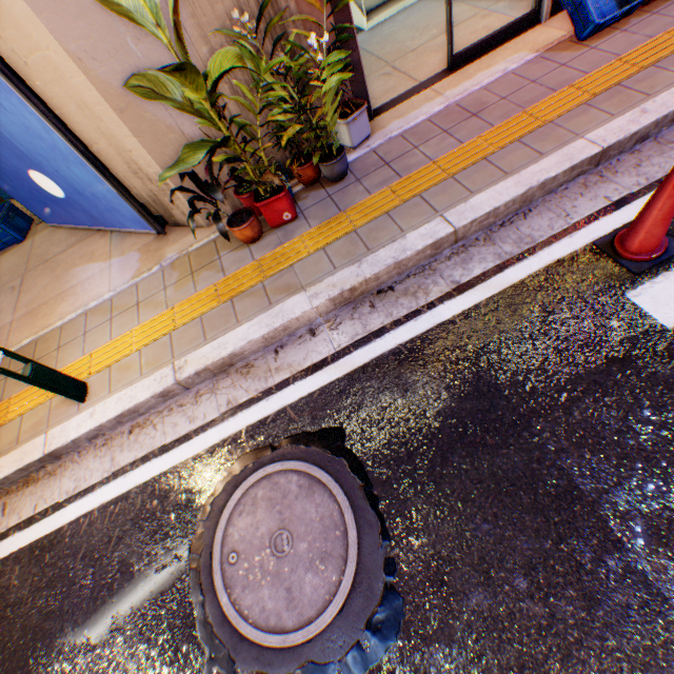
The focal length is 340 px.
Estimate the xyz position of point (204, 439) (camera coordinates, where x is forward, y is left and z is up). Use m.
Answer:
(2.84, 1.11, -0.86)

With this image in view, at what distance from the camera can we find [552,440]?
6.79 feet

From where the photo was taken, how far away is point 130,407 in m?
3.00

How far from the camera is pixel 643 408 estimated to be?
2008 millimetres

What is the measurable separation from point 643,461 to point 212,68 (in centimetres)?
396

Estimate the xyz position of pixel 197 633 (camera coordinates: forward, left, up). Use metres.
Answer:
(2.14, 0.89, -1.88)

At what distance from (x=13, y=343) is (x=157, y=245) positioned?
2.10 m

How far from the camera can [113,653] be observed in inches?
87.9

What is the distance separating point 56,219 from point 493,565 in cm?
660

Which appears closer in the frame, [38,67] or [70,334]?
[38,67]

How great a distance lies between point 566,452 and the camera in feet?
6.62

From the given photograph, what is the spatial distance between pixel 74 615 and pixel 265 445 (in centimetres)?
179

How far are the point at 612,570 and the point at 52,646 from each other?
3.61 metres

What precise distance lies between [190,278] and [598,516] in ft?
12.7

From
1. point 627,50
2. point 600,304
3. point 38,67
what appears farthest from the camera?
point 627,50

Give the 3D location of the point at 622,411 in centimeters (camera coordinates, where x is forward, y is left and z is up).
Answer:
(203, -173, -45)

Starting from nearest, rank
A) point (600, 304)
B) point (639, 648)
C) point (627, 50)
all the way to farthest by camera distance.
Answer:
1. point (639, 648)
2. point (600, 304)
3. point (627, 50)

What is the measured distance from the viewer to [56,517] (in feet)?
9.53

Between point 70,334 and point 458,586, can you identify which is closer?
point 458,586

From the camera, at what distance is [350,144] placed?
12.5 ft

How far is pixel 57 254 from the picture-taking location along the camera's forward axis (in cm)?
494

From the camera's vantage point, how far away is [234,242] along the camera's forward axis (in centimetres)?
374

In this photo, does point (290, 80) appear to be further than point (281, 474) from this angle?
Yes
